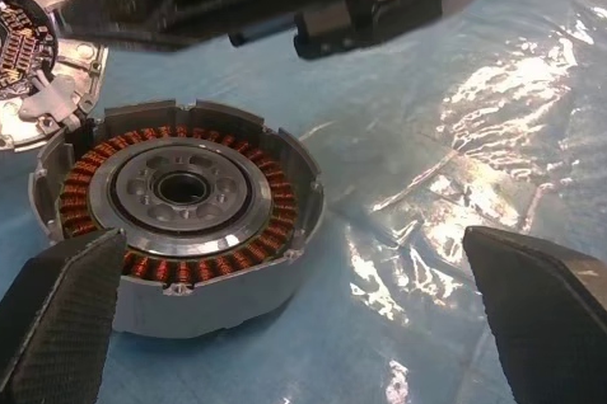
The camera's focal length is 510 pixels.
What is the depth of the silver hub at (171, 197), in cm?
16.4
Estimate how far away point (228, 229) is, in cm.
15.7
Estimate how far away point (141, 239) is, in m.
0.15
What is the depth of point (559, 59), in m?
0.36
